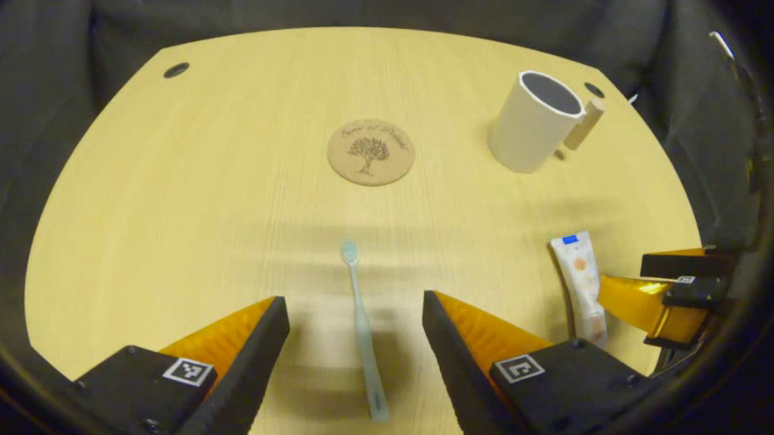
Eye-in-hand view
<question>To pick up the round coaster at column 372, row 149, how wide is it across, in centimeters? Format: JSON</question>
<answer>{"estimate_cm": 9.1}</answer>
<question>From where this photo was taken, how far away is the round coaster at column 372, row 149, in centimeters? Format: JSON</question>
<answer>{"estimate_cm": 28.7}</answer>
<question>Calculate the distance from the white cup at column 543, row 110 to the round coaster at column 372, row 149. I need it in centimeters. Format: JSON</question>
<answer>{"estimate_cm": 17.9}</answer>
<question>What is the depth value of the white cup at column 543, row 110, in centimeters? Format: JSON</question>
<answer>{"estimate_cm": 20.7}</answer>
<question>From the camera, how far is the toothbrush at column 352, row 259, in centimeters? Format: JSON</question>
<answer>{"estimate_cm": 21.7}</answer>
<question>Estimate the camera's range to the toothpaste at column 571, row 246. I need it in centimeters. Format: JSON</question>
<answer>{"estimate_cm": 20.0}</answer>
